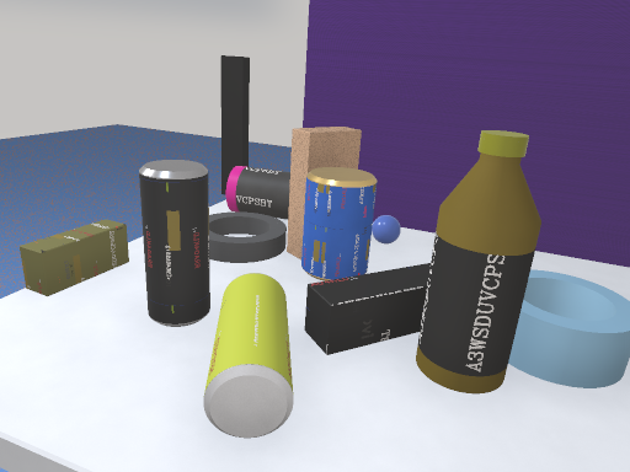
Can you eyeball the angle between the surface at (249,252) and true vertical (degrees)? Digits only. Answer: 0
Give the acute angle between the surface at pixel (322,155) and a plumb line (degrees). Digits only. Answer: 0
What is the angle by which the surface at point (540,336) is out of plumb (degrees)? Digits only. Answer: 0
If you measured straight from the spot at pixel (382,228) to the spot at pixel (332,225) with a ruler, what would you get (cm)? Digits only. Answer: 14.1
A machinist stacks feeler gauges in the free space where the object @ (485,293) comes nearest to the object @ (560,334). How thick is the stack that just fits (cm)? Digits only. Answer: 0.7
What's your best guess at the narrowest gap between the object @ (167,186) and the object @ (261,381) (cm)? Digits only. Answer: 2.1
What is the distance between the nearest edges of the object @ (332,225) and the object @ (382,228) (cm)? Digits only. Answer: 6.3
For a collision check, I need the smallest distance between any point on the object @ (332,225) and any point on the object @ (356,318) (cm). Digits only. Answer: 6.7
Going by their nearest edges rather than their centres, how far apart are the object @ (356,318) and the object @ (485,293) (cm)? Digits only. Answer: 1.8
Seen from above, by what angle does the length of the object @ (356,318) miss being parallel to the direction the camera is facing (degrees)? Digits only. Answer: 61
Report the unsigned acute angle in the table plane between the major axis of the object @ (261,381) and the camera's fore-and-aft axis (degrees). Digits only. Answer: 7
